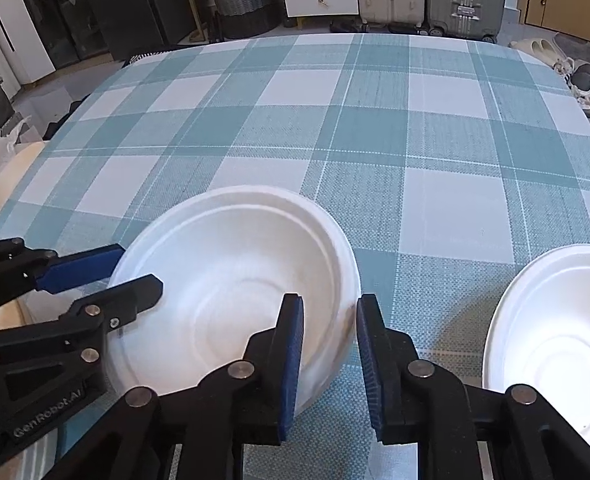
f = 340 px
whether point (547, 310) is farther from the viewer than point (115, 57)
Reply YES or NO. -> NO
Please report the distance between the lens and point (243, 26). Give it in m. -> Estimated at 1.634 m.
Quick one: depth of point (135, 402)? Give it in m. -> It's 0.066 m away.
Can you tell if point (557, 92) is more than 0.1 m away from the camera? Reply YES or NO. -> YES
What's the distance from my viewpoint to point (519, 69)? Give it in m. -> 0.322 m.
